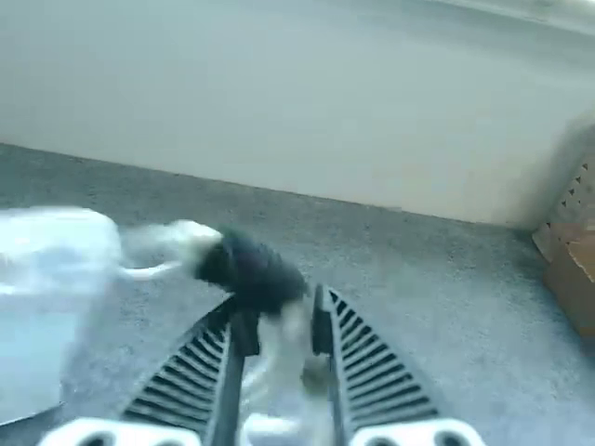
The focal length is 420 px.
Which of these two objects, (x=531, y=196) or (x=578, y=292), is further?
(x=531, y=196)

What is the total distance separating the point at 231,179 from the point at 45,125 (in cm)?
21.2

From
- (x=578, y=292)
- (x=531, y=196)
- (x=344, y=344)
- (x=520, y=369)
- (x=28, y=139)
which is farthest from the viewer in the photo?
(x=531, y=196)

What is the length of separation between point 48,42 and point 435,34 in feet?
1.294

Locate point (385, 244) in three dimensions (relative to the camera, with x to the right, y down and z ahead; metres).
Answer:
(0.086, 0.024, 0.470)

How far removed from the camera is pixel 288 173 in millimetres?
525

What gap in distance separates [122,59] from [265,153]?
17.9 cm

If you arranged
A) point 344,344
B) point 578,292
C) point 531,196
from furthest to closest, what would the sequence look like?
1. point 531,196
2. point 578,292
3. point 344,344

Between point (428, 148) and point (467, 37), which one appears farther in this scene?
point (428, 148)

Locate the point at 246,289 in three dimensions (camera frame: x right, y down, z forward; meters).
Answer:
(-0.016, 0.018, 0.112)

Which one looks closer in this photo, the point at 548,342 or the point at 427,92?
the point at 548,342

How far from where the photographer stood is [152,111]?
0.466 metres

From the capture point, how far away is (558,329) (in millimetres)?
409

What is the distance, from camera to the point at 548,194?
1.901 feet

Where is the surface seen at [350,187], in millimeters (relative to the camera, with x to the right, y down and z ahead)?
(54, -48, 545)

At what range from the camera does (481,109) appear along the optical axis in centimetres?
50.0

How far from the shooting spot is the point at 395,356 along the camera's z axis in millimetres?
95

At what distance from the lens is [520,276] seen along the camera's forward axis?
46.9 cm

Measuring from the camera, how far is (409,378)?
0.089 meters

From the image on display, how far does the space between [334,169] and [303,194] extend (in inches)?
1.97

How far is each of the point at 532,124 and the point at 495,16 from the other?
0.481 feet

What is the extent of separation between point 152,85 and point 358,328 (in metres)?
0.427

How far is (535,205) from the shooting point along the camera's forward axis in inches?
23.18
